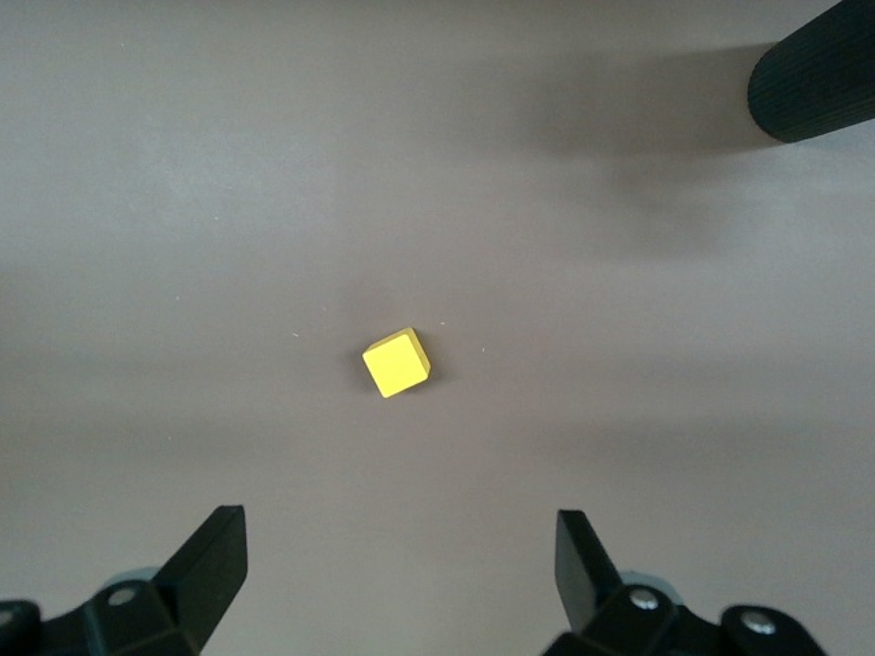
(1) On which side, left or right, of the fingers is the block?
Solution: Left.
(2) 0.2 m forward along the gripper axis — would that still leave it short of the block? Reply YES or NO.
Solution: YES.
